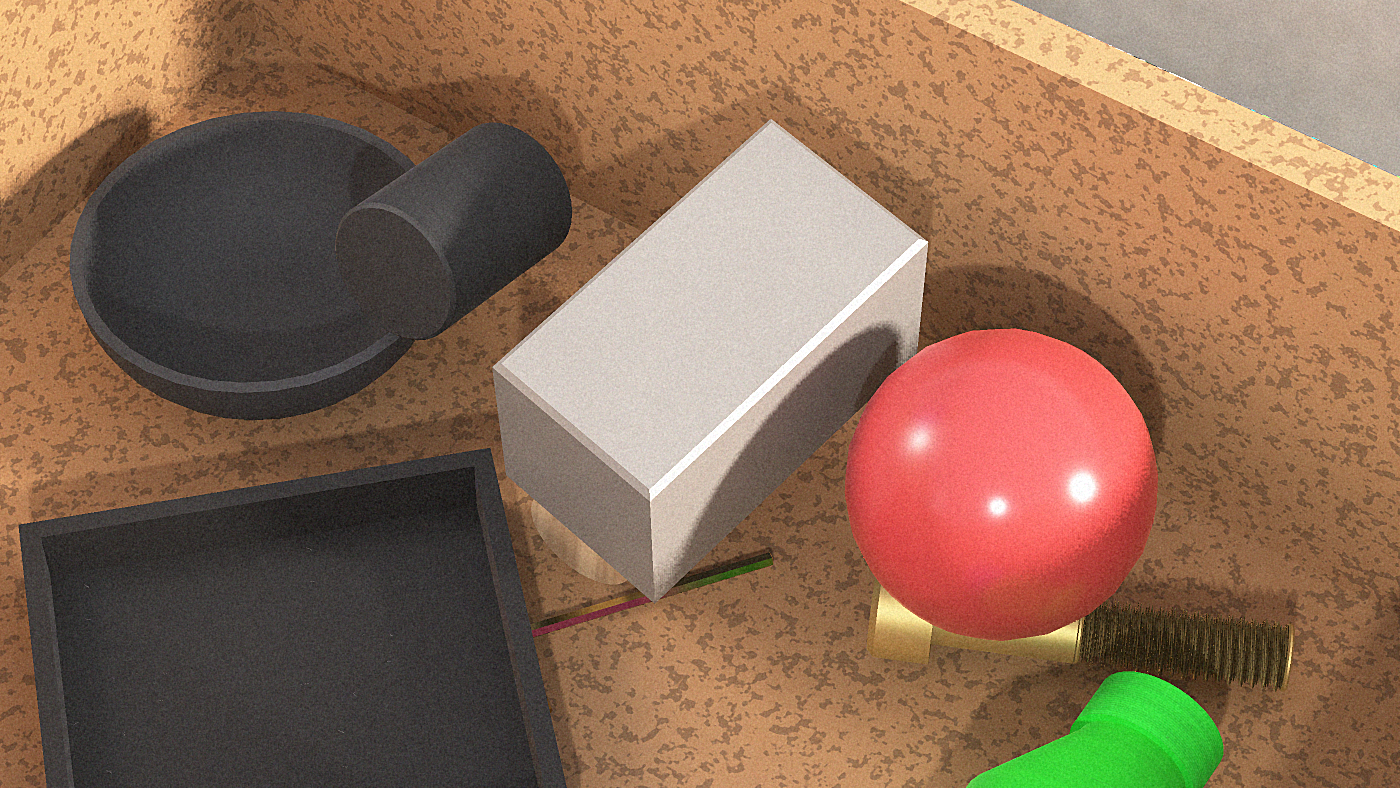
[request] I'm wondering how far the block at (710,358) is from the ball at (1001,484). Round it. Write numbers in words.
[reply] seven centimetres
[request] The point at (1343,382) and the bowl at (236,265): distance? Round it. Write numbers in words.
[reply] twenty-seven centimetres
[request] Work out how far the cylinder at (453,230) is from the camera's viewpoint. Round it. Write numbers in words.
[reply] seventy-four centimetres
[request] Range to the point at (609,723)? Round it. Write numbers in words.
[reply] seventy-three centimetres
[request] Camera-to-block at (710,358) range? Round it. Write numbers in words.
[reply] sixty-nine centimetres
